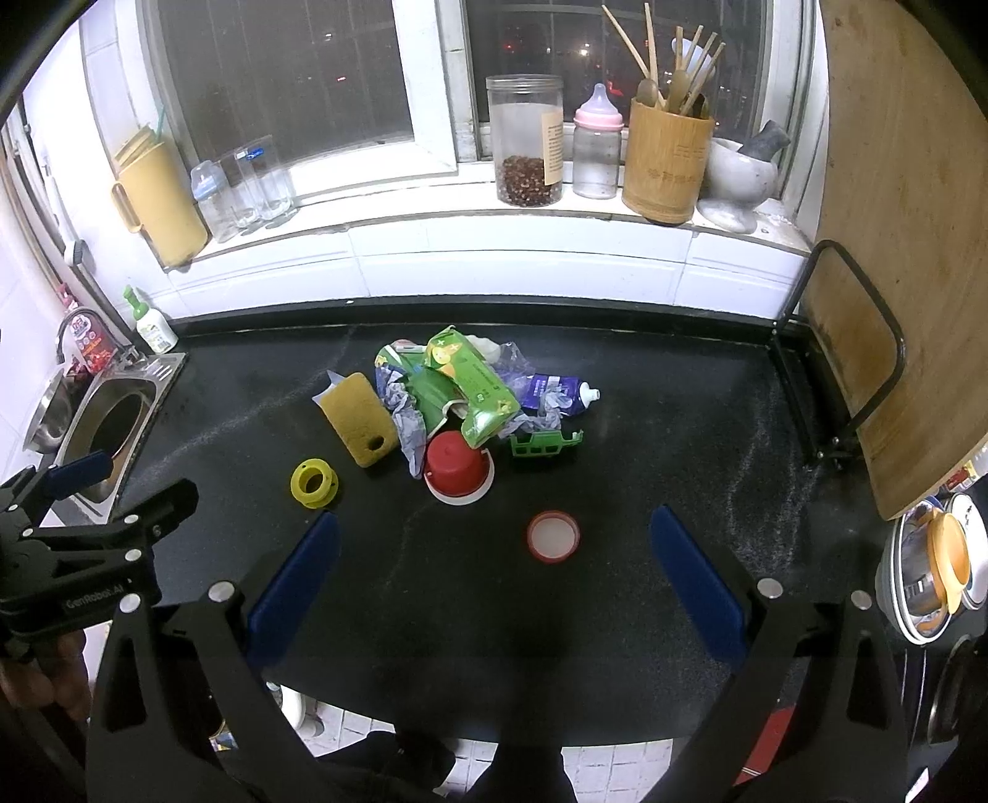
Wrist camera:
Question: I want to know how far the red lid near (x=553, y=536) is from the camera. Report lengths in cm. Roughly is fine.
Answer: 35 centimetres

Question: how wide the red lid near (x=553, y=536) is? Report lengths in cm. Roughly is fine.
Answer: 5 centimetres

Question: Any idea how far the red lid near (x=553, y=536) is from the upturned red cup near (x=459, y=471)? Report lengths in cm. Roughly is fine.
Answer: 11 centimetres

